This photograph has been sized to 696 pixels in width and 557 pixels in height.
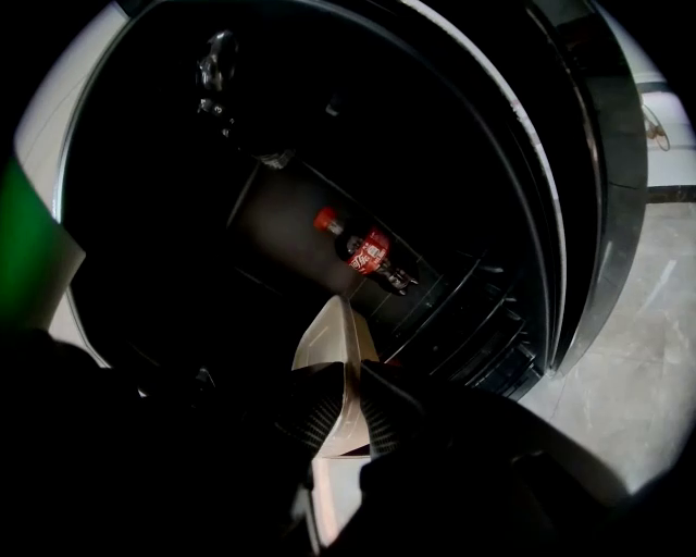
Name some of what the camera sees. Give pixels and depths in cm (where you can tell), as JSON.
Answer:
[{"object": "container", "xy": [335, 343]}, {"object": "cola bottle", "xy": [364, 249], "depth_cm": 19.4}]

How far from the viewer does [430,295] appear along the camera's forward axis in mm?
449

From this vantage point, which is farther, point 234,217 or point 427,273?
point 427,273

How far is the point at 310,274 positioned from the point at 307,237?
93mm

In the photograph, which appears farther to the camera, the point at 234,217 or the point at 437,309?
the point at 234,217

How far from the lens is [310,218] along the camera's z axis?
34.7 centimetres

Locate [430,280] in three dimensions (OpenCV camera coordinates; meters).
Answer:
(0.214, -0.002, 0.428)

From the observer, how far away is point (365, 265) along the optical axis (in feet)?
0.668

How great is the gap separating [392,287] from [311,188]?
0.265 meters

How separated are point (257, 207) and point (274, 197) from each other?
47 mm

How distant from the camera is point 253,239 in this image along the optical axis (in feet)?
1.162

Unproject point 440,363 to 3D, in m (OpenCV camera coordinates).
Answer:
(0.133, 0.124, 0.214)

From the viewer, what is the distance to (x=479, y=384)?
510 mm

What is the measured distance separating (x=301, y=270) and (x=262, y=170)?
0.247 meters

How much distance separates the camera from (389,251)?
205mm

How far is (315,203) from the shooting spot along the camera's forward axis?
33.4 centimetres

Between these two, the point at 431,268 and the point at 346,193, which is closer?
the point at 346,193

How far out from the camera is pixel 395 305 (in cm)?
45.6
